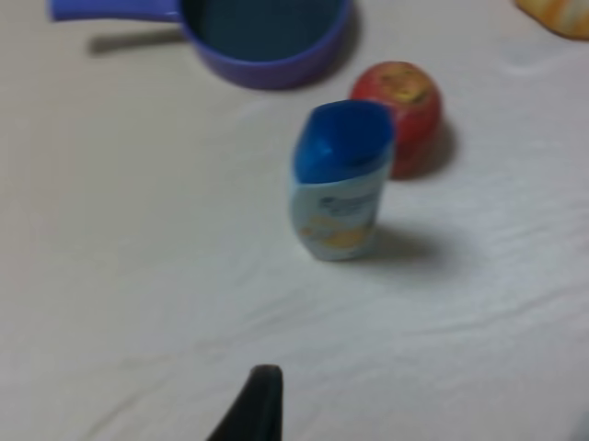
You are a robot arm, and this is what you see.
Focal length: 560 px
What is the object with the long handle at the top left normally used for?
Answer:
Cooking food
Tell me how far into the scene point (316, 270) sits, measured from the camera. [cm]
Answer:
40.2
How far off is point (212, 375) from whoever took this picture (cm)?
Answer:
37.9
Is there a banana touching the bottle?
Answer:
No, no banana is touching the bottle.
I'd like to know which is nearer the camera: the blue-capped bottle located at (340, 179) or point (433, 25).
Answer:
blue-capped bottle located at (340, 179)
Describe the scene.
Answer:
A white bottle with a blue cap stands on a pale, cloth-like surface, with a round red fruit just behind it. Part of a blue pan is visible at the top, and a yellowish object is cut off at the top right corner. A dark gripper part pokes in at the bottom, and the image is a little blurry.
